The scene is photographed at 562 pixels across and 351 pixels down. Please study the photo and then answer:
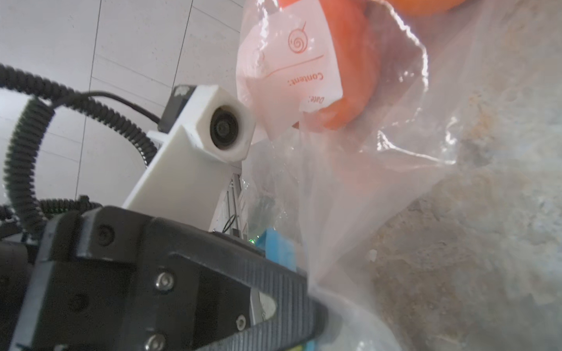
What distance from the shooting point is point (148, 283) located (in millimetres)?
113

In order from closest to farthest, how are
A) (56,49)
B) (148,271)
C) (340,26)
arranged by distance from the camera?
1. (148,271)
2. (340,26)
3. (56,49)

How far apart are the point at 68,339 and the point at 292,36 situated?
0.161 m

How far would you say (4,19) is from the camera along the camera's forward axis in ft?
1.585

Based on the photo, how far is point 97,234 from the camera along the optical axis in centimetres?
11.2

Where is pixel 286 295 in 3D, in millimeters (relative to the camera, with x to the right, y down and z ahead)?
(2, 39, 87)

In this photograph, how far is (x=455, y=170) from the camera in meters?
0.107

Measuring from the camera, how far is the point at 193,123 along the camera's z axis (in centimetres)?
14.1

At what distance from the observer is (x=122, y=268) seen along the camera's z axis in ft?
0.389

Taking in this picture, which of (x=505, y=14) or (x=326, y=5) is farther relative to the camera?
(x=326, y=5)

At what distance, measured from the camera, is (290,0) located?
144 mm

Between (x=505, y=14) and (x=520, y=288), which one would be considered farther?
(x=505, y=14)

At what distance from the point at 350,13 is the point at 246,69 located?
0.207ft

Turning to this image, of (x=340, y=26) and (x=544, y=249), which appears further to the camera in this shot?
(x=340, y=26)

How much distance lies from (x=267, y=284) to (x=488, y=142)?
97mm

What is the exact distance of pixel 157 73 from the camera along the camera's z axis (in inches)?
21.33

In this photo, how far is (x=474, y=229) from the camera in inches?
3.63

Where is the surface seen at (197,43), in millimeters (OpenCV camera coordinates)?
(-155, -229, 536)

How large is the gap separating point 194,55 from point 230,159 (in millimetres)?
458

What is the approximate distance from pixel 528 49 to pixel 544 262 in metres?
0.072

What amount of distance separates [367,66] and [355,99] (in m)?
0.017

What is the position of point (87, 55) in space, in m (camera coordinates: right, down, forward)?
(-0.343, -0.196, 0.516)

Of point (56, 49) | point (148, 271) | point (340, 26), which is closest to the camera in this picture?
point (148, 271)
